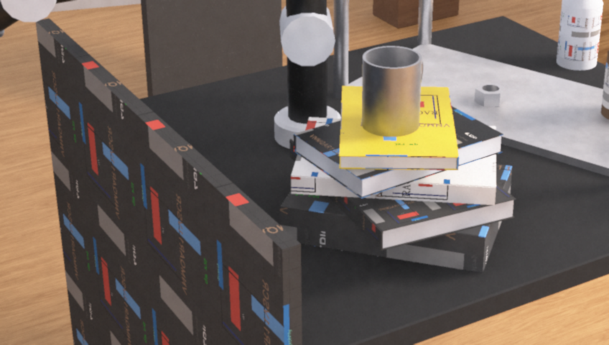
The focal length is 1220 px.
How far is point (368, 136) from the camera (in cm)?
138.1
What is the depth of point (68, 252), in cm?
183.4
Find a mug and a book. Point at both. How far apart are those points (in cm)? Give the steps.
Mug: pixel (391, 90), depth ≈ 135.3 cm
Book: pixel (403, 149), depth ≈ 135.1 cm
Gap across the image ≈ 6.6 cm
Depth gap = 135.3 − 135.1 = 0.2 cm
Total distance = √(gap across the image² + depth gap²) = √(6.6² + 0.2²) = 6.6 cm
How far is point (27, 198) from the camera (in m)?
2.81
